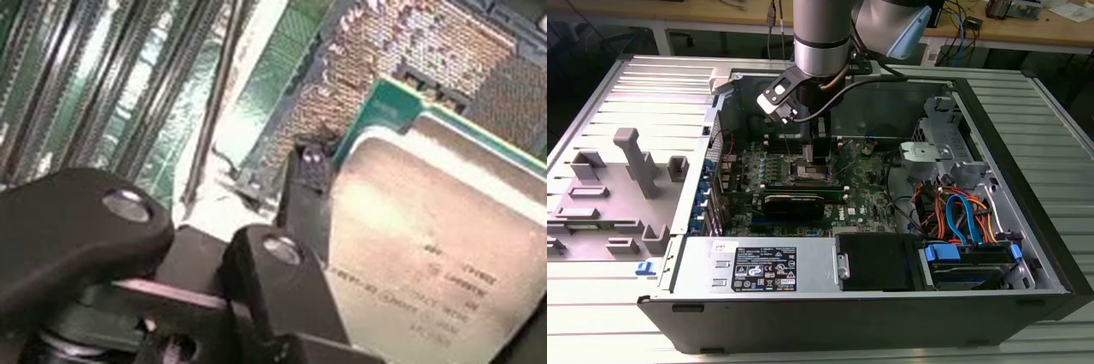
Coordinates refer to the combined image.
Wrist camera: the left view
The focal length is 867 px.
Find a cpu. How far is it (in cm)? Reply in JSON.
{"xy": [439, 251], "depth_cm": 14.7}
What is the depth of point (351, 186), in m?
0.142
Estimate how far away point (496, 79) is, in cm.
16.9
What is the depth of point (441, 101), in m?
0.172
